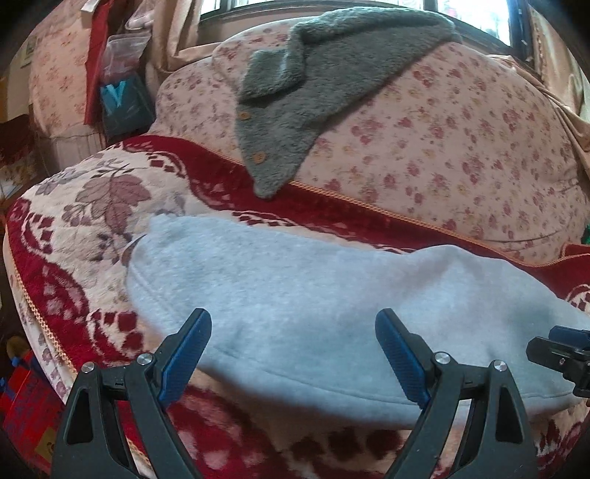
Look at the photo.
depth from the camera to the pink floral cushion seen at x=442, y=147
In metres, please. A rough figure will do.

0.37 m

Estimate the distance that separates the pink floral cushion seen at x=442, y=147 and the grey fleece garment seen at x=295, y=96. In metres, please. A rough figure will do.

0.34 m

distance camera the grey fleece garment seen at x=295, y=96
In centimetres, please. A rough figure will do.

40 cm

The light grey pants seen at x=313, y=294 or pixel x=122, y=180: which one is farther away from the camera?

pixel x=122, y=180

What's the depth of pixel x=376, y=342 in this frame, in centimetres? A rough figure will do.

17 cm

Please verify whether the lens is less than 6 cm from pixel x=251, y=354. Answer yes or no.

no

